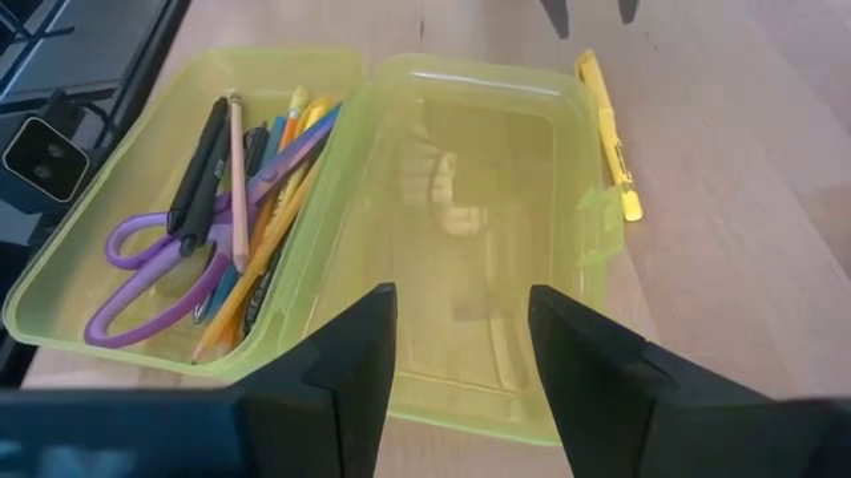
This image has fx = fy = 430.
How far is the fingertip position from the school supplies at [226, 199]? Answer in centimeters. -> Looks like 18.6 centimeters.
